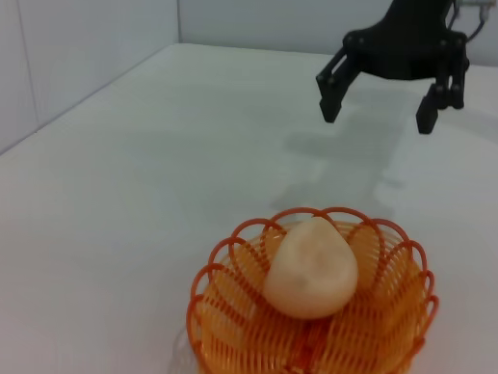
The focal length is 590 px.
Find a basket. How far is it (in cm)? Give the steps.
Location: (246, 343)
Endpoints: (191, 295), (433, 295)
Span in pixels = 433 - 191 = 242 px
Physical span ≈ 14.2 cm
Depth = focal length * physical span / span in pixels = 590 * 14.2 / 242 = 34.6 cm
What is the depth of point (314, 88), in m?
0.765
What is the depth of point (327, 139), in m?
0.625
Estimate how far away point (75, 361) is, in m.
0.350
